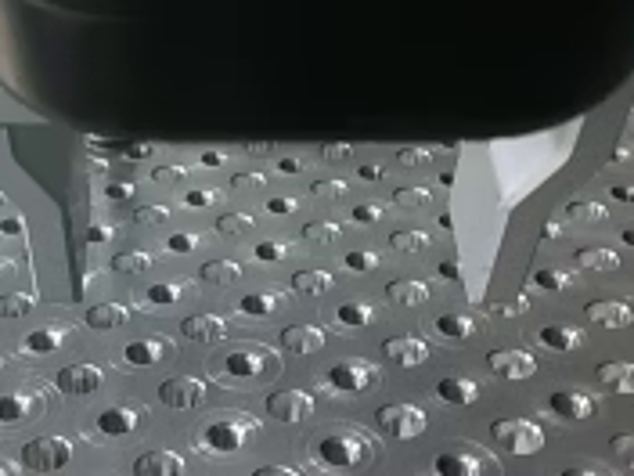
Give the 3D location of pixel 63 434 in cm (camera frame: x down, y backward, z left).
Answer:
(3.5, -19.2, 4.5)

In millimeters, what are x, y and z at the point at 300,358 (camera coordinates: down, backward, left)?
(23, -214, 3)

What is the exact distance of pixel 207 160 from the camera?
28.0cm

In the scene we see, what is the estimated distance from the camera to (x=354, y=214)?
0.858ft

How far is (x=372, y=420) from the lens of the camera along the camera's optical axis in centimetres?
20.1

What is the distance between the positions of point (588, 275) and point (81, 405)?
4.45 inches

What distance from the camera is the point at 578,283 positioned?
0.240 m

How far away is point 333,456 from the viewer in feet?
0.632

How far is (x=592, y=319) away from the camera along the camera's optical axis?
230mm

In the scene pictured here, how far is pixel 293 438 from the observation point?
19.5cm

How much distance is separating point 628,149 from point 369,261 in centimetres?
8.8

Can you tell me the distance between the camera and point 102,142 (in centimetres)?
27.8

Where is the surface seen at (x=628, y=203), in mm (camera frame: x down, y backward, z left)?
(-8, -270, -73)

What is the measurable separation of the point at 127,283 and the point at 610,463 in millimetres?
101

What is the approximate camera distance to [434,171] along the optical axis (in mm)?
278
